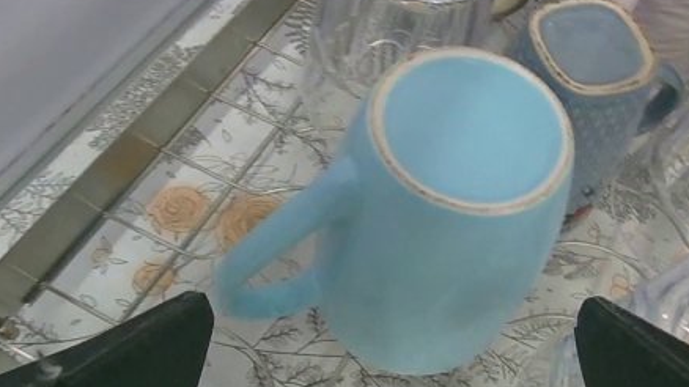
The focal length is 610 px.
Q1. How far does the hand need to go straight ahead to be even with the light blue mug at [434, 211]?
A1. Depth-wise, along the approach, the light blue mug at [434, 211] lies in front of the fingers by 2 cm.

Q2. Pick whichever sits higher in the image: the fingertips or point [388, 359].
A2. The fingertips are higher in the image.

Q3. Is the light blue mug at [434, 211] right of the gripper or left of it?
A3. To grasp the light blue mug at [434, 211], the jaws have to slide right.

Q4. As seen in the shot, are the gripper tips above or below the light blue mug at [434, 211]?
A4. The gripper tips appear below the light blue mug at [434, 211] in the shot.

